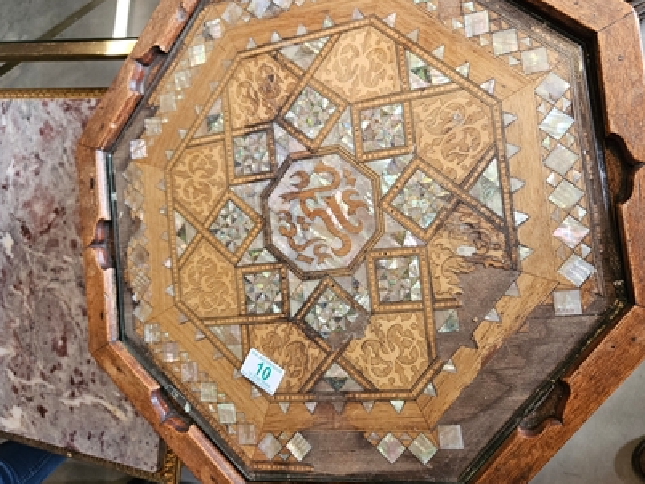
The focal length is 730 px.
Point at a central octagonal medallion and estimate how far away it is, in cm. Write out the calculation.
Position in the image: (321, 213)
Edge pixels: (308, 276), (334, 153)
Size in the image = sqrt((334 - 308)^2 + (276 - 153)^2) = 126 px
Actual size ≈ 11.2 cm
Depth = focal length * actual size / size in the image = 730 * 11.2 / 126 = 64.9 cm
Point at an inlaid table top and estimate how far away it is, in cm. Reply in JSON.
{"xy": [369, 226], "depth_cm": 63.2}
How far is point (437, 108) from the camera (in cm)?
61.6
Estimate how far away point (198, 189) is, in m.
0.687
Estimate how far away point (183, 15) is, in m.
0.683
